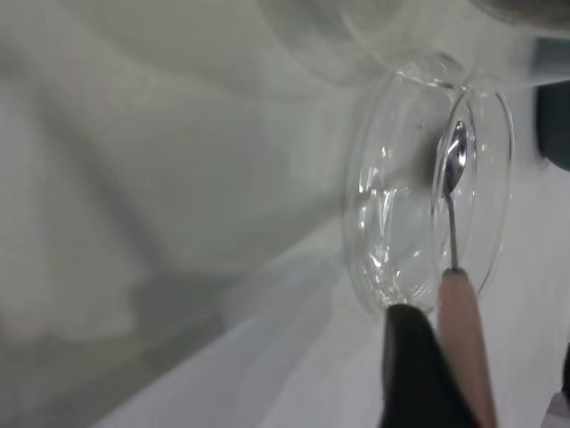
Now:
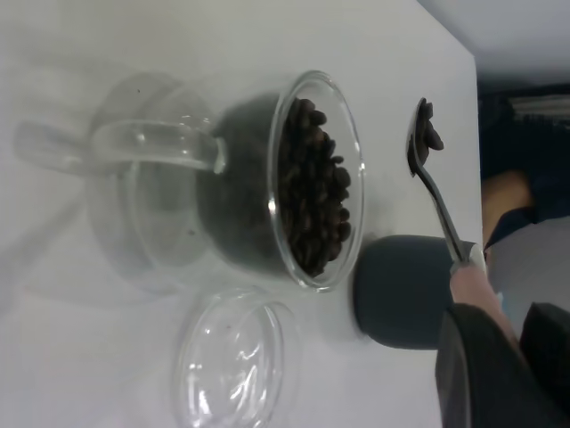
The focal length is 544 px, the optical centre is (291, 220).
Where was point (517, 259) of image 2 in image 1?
out of view
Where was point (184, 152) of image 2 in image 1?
out of view
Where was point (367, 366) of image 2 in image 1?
[538, 198]
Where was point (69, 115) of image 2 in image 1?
out of view
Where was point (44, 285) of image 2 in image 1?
[163, 48]
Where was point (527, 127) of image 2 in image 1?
out of view
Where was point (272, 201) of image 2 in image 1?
out of view
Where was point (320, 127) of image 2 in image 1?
out of view
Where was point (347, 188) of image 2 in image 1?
out of view
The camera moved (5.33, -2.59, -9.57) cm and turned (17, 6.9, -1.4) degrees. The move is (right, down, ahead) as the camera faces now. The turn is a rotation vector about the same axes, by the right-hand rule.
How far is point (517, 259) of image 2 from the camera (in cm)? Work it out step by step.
Same point in image 1: out of view, so can't triangulate
Estimated depth ≈ 154.0 cm
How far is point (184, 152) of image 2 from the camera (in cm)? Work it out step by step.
Same point in image 1: out of view, so can't triangulate
Estimated depth ≈ 17.8 cm
